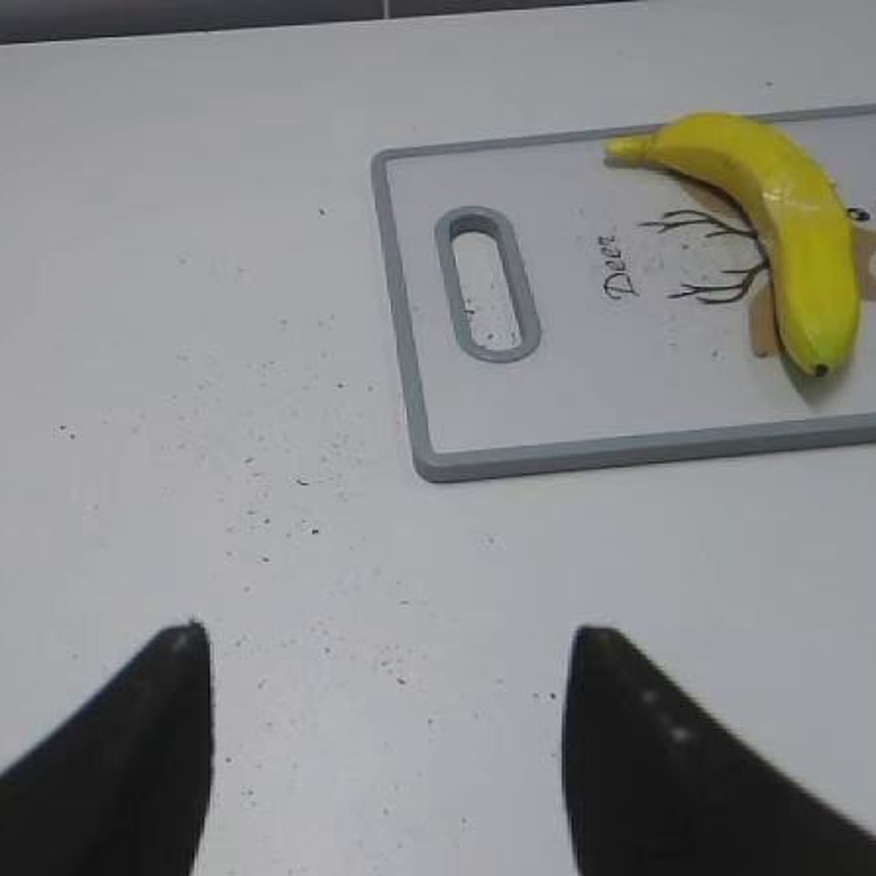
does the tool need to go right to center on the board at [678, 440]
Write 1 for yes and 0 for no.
1

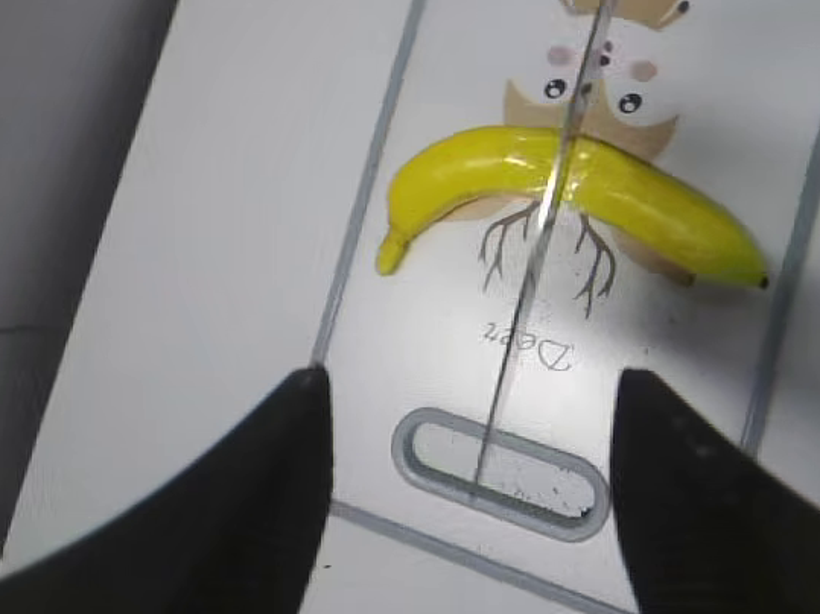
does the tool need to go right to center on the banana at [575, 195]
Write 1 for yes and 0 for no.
1

